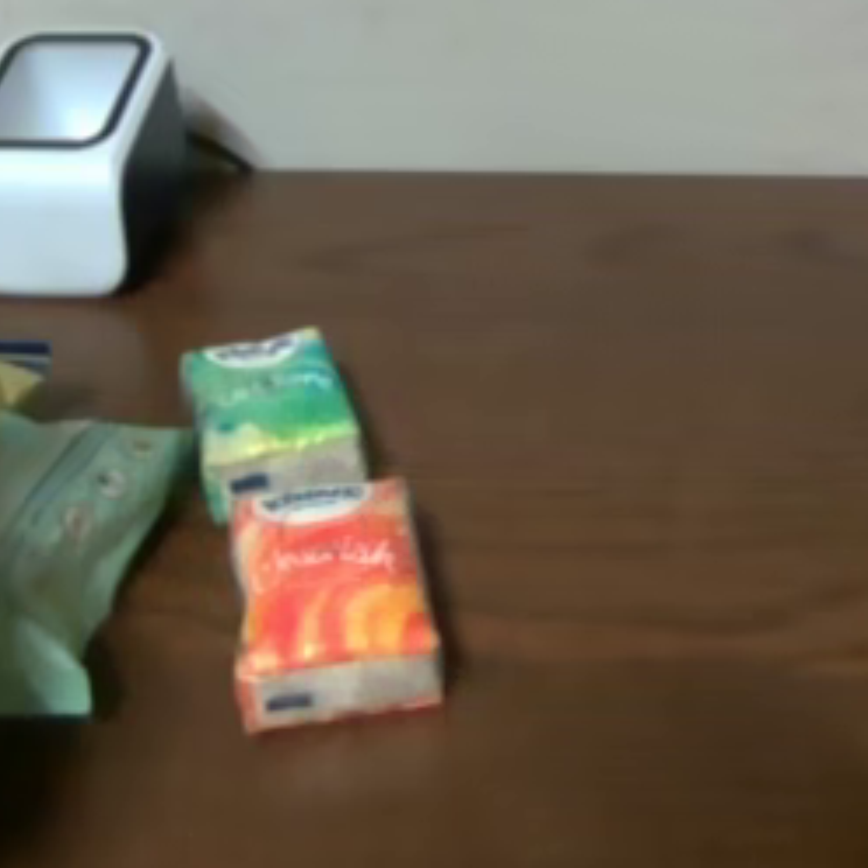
Ignore everything else; how wide is the orange tissue pack?
0.047 m
How far away from the viewer does the orange tissue pack sit?
0.288 m
Looking at this photo, what's the depth of the packet @ (x=267, y=397)?
0.382 m
Q: distance between the orange tissue pack @ (x=337, y=659) and the packet @ (x=267, y=397)?
0.119 m
